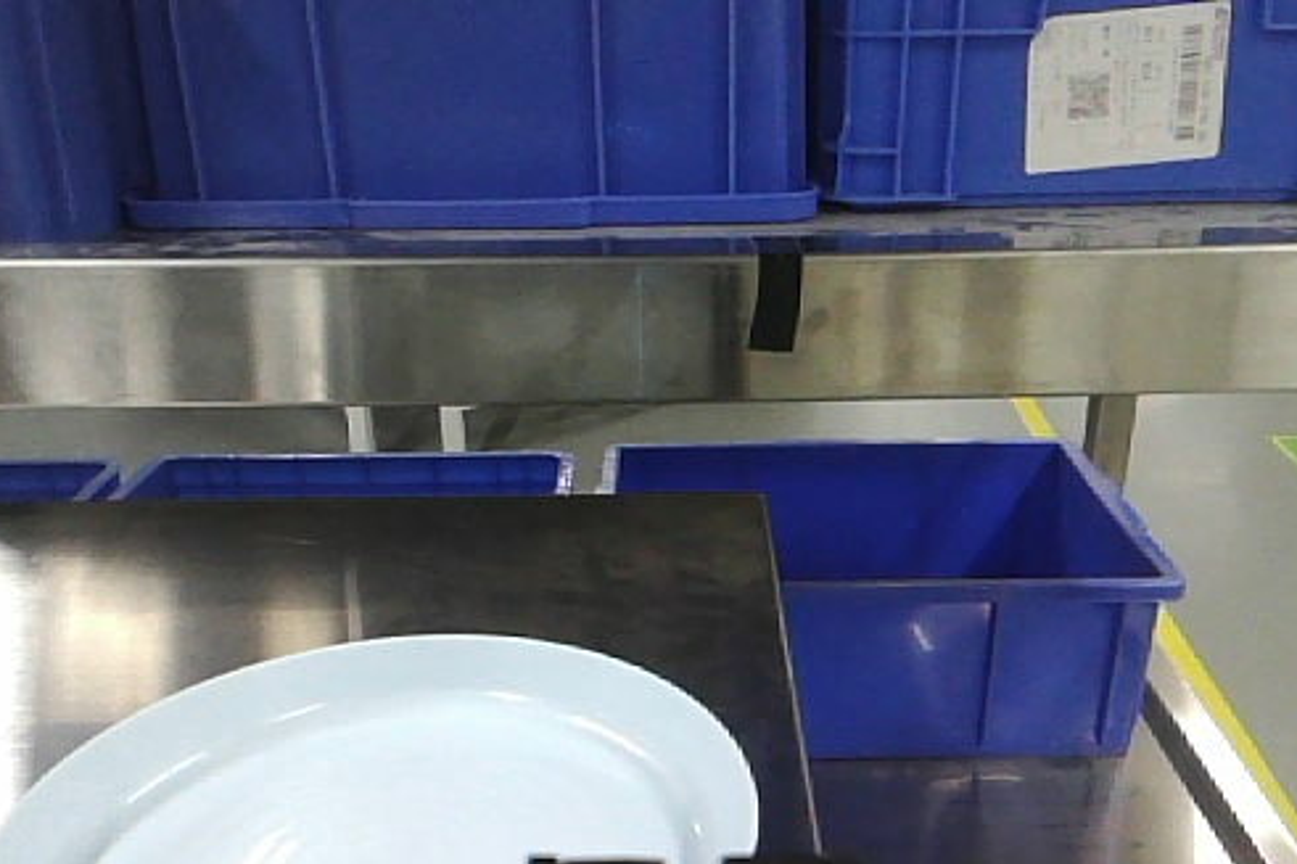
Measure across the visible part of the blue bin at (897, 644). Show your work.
Physical size ≈ 29.2 cm
Edge pixels: (895, 446), (899, 757)
Size in pixels = √((899 − 895)² + (757 − 446)²) = 311 px
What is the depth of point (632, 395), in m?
0.51
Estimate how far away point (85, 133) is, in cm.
60.7
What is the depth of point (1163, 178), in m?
0.68
